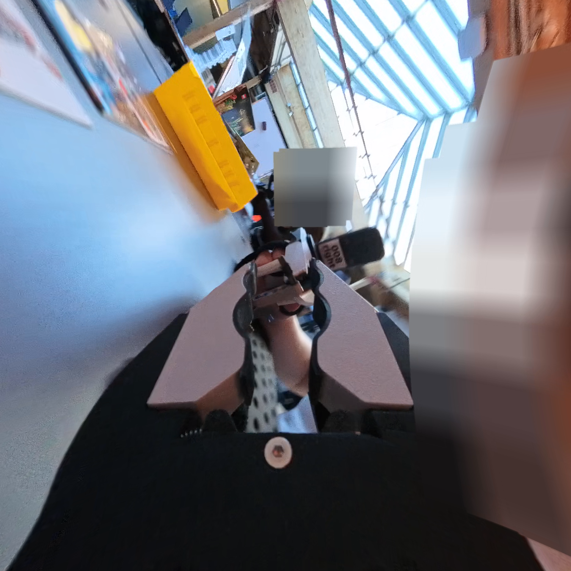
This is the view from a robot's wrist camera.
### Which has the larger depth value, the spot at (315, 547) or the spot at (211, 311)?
the spot at (211, 311)

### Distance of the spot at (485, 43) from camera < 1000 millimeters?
nope

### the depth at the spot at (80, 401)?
107 millimeters

